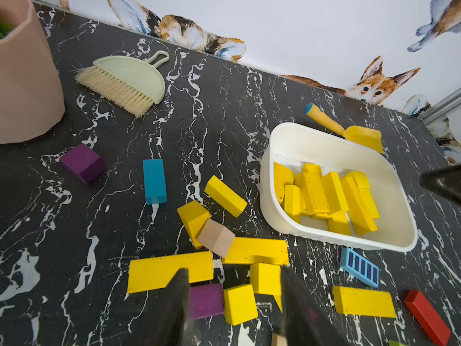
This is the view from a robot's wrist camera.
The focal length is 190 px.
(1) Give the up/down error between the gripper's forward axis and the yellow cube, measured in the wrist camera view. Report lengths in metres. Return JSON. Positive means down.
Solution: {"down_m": 0.127}
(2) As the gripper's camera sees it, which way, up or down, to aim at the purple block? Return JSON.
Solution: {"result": "down"}
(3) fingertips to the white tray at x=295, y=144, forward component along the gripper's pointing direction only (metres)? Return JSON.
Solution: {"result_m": 0.255}
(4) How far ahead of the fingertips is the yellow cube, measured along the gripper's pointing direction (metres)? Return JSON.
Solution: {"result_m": 0.061}
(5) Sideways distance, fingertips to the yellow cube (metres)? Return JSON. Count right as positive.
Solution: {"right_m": 0.003}
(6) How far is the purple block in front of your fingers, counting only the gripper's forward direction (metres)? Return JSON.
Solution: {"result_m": 0.066}
